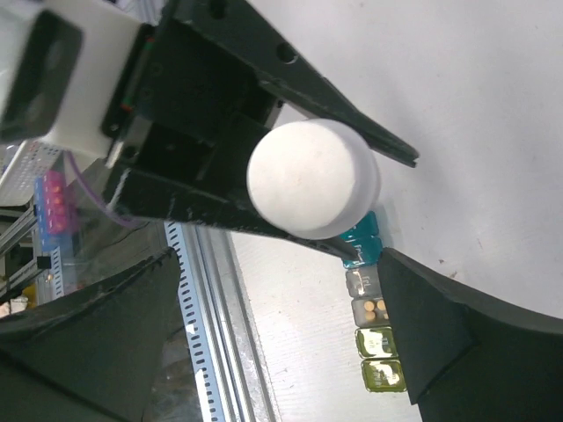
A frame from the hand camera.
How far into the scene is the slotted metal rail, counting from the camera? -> 467 mm
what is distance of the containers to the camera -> 328 mm
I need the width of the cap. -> 49 mm
